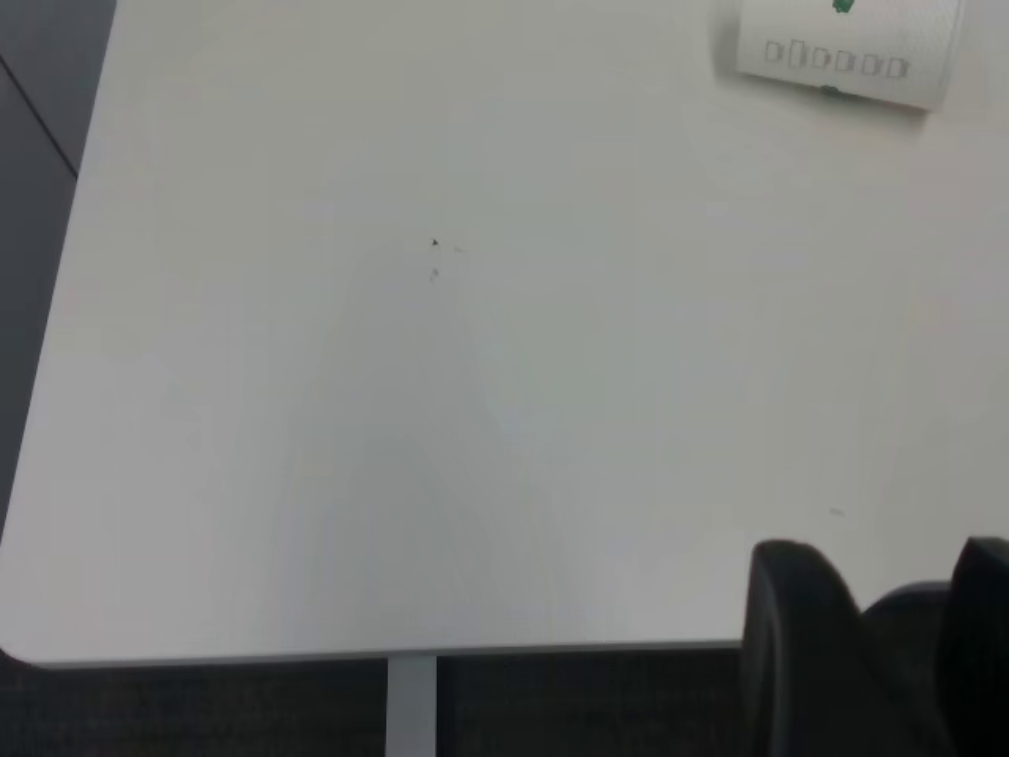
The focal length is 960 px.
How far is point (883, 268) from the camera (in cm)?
55.1
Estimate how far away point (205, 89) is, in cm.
62.2
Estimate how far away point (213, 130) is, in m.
0.608
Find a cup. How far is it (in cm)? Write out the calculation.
Location: (848, 46)
Edges: (737, 55), (951, 55)
Apparent size = 951 - 737 = 214 px
Actual size ≈ 12.0 cm
Depth = focal length × actual size / apparent size = 960 × 12.0 / 214 = 53.8 cm
